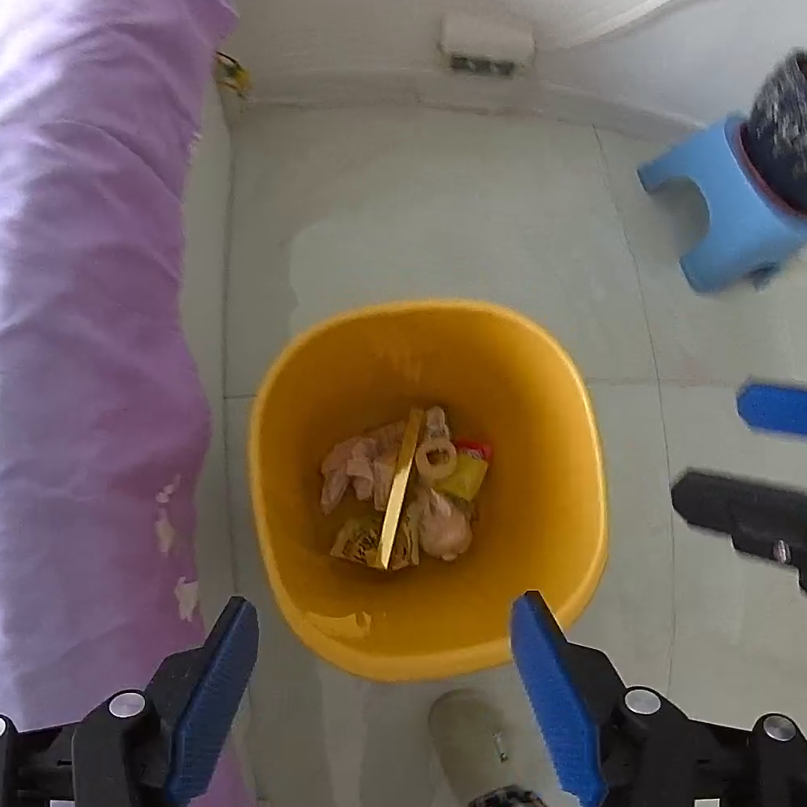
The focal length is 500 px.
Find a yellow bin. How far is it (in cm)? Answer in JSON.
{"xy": [507, 388], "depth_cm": 38.0}
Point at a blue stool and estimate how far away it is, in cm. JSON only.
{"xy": [756, 233], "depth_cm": 54.3}
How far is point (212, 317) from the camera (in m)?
0.608
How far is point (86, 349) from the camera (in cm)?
20.2
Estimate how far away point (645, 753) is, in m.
0.060
